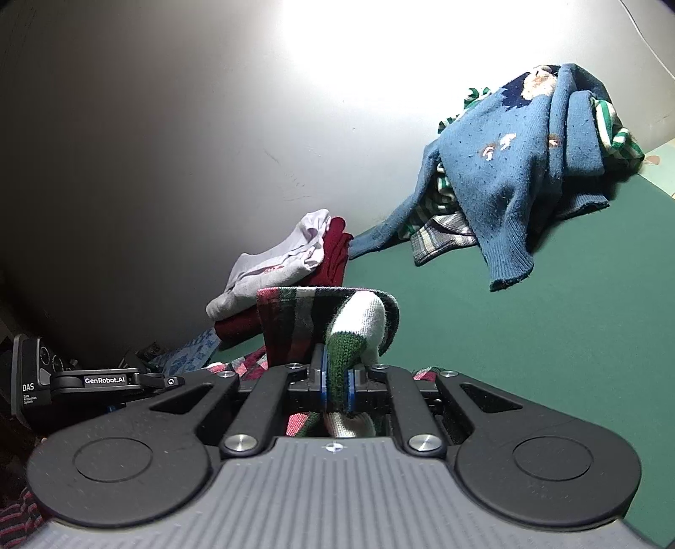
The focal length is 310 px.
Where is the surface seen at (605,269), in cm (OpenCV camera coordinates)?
(22.9, -0.5, 19.4)

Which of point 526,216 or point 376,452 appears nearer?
point 376,452

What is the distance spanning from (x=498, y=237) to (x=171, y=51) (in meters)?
0.713

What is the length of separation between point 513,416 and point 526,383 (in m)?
0.159

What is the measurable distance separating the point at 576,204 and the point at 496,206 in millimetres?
96

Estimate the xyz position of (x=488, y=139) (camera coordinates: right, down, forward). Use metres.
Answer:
(0.187, -0.167, 0.328)

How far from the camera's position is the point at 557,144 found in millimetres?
244

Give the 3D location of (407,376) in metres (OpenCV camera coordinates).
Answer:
(0.022, 0.031, 0.093)

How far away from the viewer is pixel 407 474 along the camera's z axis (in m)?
0.047

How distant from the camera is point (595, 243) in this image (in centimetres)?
21.9

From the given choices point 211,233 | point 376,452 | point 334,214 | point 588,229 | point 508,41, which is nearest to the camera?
point 376,452

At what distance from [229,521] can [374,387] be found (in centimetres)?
6.6

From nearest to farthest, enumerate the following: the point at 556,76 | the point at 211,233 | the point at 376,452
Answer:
the point at 376,452, the point at 556,76, the point at 211,233

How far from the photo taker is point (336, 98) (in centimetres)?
50.6

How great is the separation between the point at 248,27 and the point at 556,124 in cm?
54.5

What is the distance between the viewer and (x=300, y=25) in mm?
432

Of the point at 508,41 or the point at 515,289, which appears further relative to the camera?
the point at 508,41

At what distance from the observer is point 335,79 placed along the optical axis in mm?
486

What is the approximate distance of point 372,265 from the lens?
48.9 cm

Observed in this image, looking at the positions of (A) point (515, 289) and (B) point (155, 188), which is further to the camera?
(B) point (155, 188)

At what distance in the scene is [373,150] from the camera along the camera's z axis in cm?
54.7

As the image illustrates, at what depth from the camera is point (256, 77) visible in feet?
1.658

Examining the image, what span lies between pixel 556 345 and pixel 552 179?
6.78 inches
